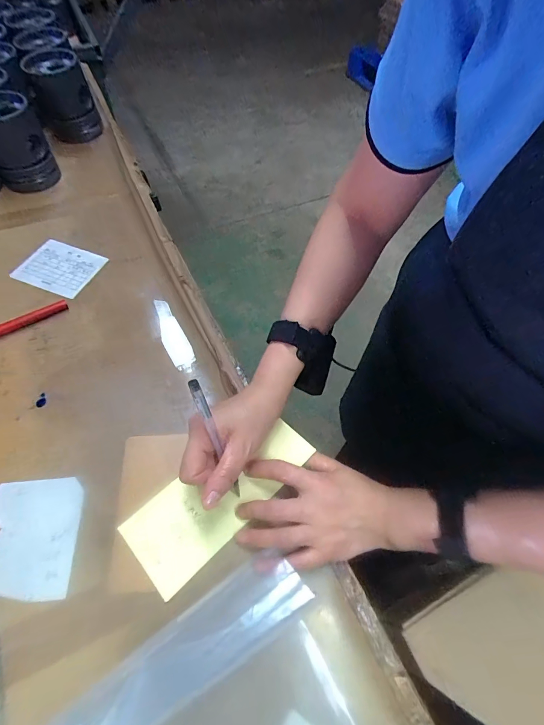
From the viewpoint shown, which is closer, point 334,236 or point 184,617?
point 184,617

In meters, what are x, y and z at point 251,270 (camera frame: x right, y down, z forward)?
(-0.102, -0.463, 1.820)

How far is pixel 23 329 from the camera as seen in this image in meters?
0.466

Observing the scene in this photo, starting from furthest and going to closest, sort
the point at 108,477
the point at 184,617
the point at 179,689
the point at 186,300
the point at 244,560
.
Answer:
1. the point at 186,300
2. the point at 108,477
3. the point at 244,560
4. the point at 184,617
5. the point at 179,689

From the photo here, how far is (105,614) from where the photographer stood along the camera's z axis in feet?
1.004

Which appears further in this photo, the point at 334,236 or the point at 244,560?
the point at 334,236

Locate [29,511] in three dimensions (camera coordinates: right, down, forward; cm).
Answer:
(-23.5, 14.4, 34.8)

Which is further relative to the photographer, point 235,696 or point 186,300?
point 186,300

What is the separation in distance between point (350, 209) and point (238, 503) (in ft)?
1.033

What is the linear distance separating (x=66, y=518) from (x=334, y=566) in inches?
10.23

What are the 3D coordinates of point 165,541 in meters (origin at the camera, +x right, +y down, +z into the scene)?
(-0.099, 0.168, 0.335)

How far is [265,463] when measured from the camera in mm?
348

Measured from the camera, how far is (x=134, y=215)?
591mm

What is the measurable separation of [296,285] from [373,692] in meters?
0.366

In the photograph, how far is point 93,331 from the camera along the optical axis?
0.468 metres

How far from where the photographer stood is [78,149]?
0.708 m

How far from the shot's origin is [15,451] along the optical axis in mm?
383

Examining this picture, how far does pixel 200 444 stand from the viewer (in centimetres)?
31.2

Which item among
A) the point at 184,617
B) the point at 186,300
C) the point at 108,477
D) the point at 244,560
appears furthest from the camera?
the point at 186,300

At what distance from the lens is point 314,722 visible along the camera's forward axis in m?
0.273

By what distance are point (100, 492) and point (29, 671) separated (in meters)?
0.140

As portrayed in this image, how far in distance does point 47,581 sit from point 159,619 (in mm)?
107

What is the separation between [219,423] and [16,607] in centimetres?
23.2
